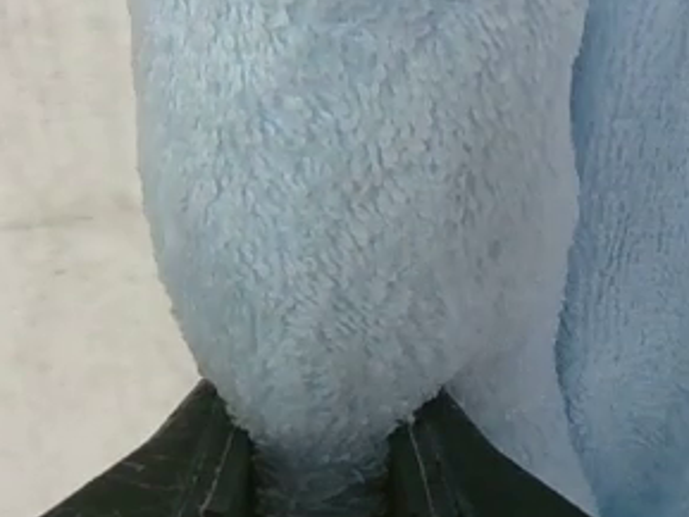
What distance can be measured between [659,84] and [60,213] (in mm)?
123

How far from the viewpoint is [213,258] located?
0.11 metres

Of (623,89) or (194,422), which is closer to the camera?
(194,422)

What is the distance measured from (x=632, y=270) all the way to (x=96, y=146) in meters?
0.11

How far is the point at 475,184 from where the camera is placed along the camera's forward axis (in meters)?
0.11

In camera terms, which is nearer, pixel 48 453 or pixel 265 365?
pixel 265 365

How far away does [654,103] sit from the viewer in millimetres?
144

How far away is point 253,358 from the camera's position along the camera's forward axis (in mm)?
112

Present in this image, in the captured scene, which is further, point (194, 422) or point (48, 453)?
point (48, 453)

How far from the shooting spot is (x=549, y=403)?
0.486 feet

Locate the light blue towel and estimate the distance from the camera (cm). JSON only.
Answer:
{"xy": [356, 48], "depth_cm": 10.2}

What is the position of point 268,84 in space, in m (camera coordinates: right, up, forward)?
(-0.008, 0.019, 0.103)

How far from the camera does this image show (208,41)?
4.08 inches

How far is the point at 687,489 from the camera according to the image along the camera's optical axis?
162 millimetres

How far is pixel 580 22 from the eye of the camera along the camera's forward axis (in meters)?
0.12

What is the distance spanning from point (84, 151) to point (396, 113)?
0.347ft

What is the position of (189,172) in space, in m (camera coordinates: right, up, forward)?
(-0.018, 0.010, 0.109)
